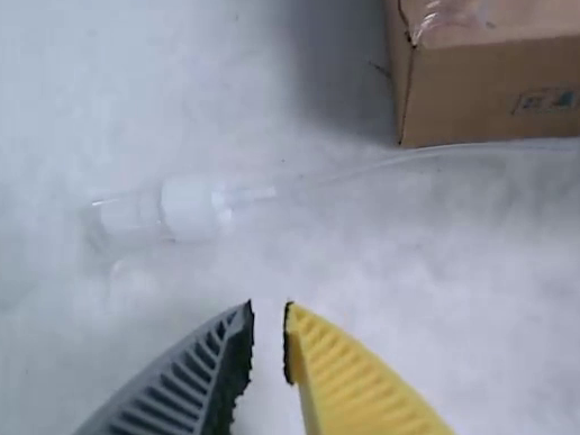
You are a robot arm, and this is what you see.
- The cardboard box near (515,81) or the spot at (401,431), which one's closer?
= spot at (401,431)
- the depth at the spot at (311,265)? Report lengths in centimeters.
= 16.5
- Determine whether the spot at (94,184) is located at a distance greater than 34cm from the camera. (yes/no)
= No.
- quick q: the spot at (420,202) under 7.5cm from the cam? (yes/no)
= No.
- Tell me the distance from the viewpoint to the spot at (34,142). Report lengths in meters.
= 0.197
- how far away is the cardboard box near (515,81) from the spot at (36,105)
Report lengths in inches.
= 6.9
